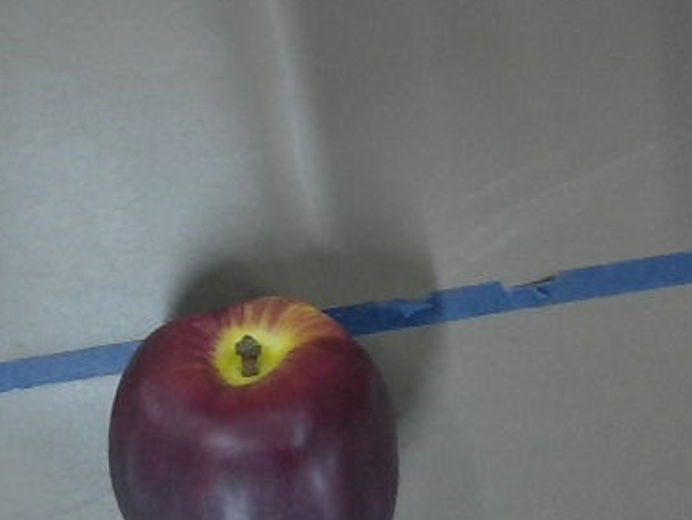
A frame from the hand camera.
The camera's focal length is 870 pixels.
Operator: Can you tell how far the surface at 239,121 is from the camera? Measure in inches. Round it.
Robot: approx. 9 in
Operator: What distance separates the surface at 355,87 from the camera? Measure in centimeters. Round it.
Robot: approx. 23 cm
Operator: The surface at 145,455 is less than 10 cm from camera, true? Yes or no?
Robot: no
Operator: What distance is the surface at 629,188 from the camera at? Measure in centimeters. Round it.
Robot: approx. 25 cm
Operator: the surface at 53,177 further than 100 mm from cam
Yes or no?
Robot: yes
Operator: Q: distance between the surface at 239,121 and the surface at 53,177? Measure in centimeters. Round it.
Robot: approx. 6 cm
